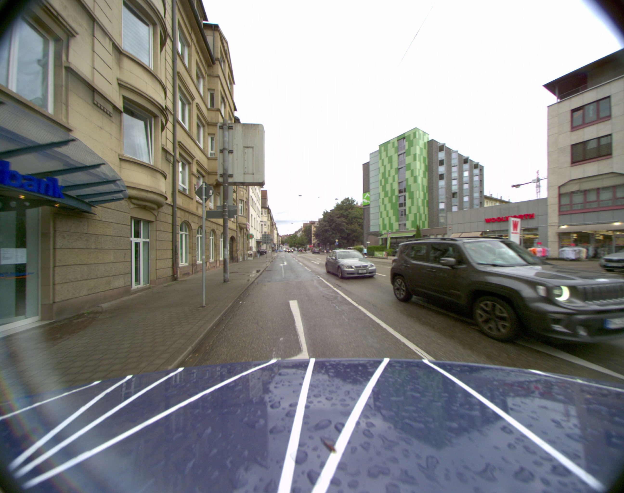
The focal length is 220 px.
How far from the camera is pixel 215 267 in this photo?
16.2m

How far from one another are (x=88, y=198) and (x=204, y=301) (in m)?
3.73

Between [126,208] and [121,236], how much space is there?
94 centimetres

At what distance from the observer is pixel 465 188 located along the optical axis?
49020 millimetres

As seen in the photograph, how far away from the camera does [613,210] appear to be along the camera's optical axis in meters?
17.0

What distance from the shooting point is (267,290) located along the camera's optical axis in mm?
8906

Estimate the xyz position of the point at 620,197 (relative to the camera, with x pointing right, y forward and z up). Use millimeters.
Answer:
(23723, 16927, 3929)

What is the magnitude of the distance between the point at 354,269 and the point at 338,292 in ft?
6.88

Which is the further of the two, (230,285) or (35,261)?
(230,285)

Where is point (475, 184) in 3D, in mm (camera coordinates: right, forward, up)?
(36411, 49164, 14477)

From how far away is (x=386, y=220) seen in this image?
1718 inches

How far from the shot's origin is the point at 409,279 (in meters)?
5.44

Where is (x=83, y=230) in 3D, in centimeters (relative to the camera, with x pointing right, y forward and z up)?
(-572, 545, 46)

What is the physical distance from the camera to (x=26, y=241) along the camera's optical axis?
4.63 metres

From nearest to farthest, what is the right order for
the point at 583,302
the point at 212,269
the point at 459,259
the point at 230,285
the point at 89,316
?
1. the point at 583,302
2. the point at 459,259
3. the point at 89,316
4. the point at 230,285
5. the point at 212,269

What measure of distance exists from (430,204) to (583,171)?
21869 millimetres

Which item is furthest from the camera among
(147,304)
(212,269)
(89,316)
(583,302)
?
(212,269)

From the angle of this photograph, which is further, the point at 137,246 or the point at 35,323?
the point at 137,246

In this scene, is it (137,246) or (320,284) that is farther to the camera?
(320,284)

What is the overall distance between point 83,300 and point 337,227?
6589cm

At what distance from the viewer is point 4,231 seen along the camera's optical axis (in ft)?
15.0

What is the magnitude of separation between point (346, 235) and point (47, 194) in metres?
69.9

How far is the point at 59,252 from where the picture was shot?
485 centimetres
